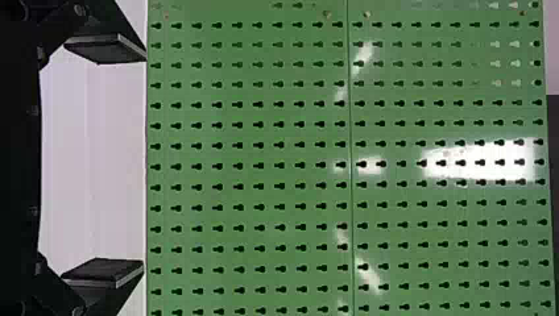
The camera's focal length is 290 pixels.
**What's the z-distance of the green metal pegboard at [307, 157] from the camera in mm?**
The green metal pegboard at [307, 157] sits about 700 mm away.

